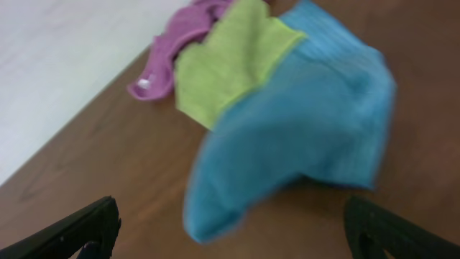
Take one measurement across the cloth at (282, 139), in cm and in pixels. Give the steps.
Real size ~ 14.2 cm
Endpoints: (231, 107), (358, 187)
Apparent size = sqrt((358 - 231)**2 + (187 - 107)**2) = 150 px
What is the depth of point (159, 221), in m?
0.277
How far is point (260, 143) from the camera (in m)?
0.193
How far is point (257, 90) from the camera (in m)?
0.261
